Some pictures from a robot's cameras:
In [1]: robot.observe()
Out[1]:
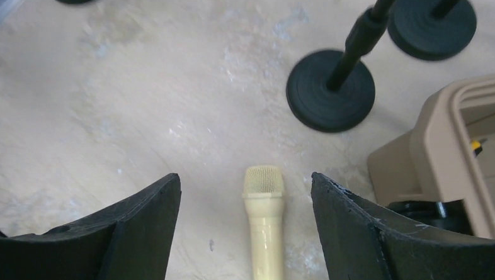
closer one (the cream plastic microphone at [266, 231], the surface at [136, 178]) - The cream plastic microphone at [266, 231].
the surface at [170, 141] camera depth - 13.7 in.
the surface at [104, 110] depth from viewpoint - 14.2 in.
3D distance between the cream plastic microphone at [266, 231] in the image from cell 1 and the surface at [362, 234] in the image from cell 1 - 8.2 in.
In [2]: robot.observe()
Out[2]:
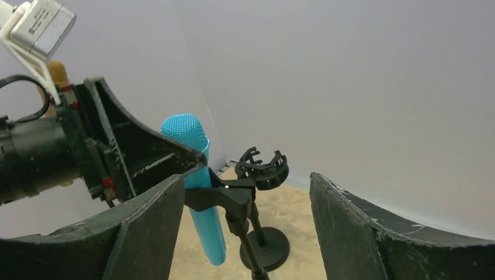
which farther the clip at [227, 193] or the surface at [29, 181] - The clip at [227, 193].
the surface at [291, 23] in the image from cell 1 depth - 14.9 in.
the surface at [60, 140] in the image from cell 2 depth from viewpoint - 8.1 in.
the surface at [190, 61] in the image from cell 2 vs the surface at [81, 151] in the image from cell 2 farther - The surface at [190, 61] in the image from cell 2.
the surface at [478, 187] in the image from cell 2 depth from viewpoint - 18.3 in.
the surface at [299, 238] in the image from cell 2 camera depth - 23.6 in.
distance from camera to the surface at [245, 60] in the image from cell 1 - 14.5 in.
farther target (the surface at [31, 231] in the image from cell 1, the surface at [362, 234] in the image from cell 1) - The surface at [31, 231] in the image from cell 1.
